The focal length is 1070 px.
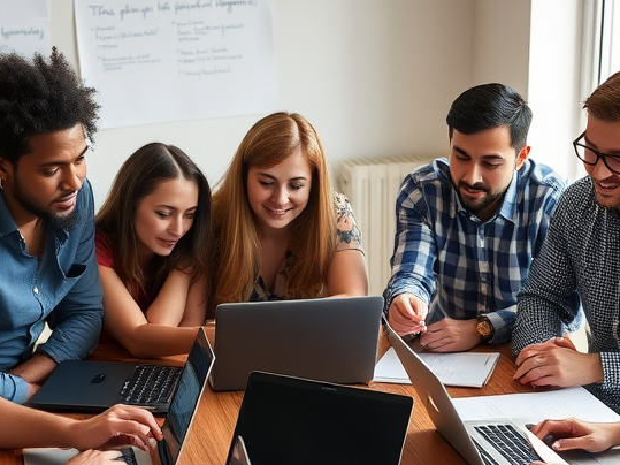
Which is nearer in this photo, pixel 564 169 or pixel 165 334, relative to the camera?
pixel 165 334

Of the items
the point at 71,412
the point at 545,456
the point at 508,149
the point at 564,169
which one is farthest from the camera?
the point at 564,169

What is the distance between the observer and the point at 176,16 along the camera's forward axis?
3.93m

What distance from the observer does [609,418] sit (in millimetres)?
1915

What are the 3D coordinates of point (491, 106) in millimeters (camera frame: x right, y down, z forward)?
(436, -301, 2581)

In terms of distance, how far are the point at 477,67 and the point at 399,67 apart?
0.31 meters

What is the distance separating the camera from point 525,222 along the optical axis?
9.01 ft

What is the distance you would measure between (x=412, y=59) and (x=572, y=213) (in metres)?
1.88

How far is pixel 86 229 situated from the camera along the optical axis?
2.43 metres

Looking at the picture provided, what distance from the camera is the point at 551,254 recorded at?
99.9 inches

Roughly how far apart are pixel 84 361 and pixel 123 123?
1.81 metres

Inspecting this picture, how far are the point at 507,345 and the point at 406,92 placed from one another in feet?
6.42

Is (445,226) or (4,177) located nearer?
(4,177)

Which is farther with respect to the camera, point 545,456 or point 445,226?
point 445,226

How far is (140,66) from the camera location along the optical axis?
3.92 meters

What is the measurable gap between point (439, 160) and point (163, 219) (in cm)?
80

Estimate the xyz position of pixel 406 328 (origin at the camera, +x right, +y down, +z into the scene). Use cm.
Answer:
(22, 22, 239)

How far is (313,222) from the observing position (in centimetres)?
262

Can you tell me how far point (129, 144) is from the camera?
397 cm

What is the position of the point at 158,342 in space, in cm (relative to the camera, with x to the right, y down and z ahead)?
(-33, 24, 235)

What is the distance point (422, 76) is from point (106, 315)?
2.16 m

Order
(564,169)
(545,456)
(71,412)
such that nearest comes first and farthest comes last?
(545,456) < (71,412) < (564,169)

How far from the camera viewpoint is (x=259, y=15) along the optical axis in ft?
13.2
